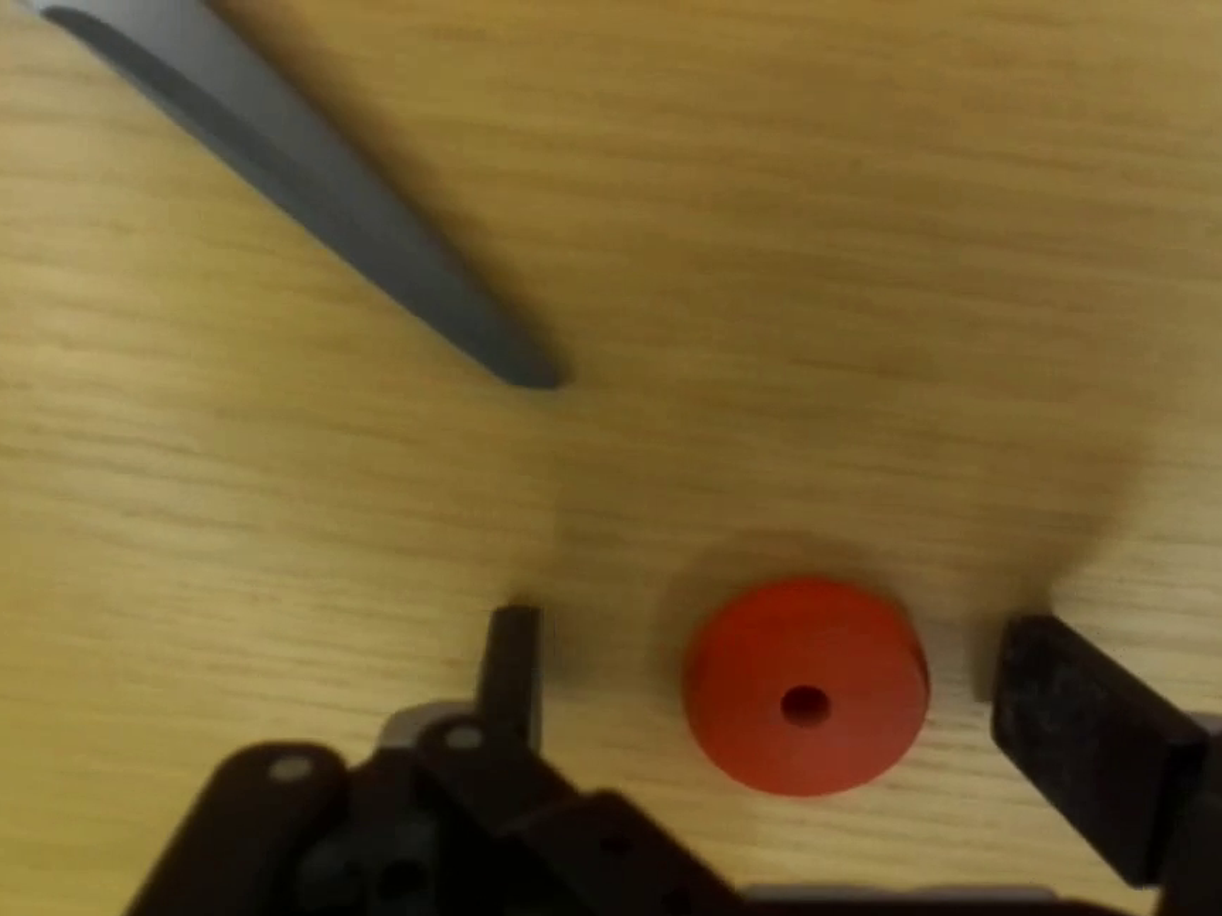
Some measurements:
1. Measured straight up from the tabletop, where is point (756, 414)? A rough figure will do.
0 centimeters
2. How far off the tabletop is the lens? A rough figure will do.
14 centimeters
